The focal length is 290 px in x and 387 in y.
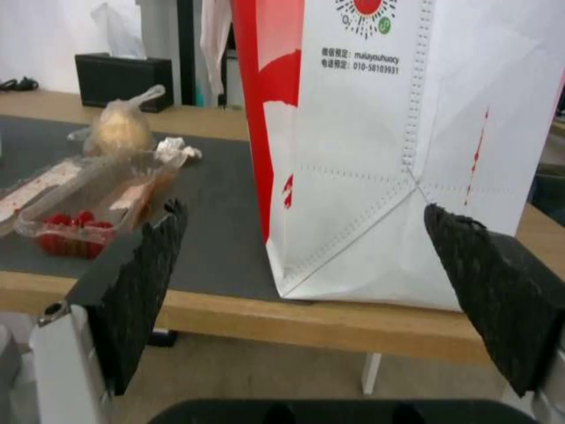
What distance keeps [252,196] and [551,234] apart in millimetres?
449

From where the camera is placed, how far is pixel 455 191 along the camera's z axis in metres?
0.23

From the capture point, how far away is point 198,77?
1.02 m

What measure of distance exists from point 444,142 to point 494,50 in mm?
54

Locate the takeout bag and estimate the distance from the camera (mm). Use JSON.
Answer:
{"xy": [400, 153], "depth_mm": 222}

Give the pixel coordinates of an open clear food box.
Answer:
(88, 195)

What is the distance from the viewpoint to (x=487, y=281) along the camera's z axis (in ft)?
0.29

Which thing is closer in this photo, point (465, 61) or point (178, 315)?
point (465, 61)

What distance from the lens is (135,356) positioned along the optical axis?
82 millimetres

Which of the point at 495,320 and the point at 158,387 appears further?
the point at 158,387

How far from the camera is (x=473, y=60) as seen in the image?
20.1 cm

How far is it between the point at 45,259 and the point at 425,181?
359mm

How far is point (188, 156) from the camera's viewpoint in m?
0.49

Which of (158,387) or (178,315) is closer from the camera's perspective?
(178,315)

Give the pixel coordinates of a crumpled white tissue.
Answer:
(175, 148)

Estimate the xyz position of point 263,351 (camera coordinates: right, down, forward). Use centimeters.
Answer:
(-8.4, 44.9, 121.8)

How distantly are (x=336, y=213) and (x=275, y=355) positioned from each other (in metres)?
1.08

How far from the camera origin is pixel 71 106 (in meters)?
0.74

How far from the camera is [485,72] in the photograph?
202mm

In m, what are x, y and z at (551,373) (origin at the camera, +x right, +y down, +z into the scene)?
(0.068, 0.031, 0.073)
